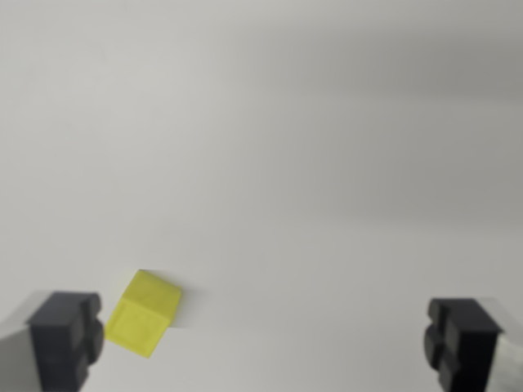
In reality, the yellow cube at (143, 315) is 57 millimetres wide.
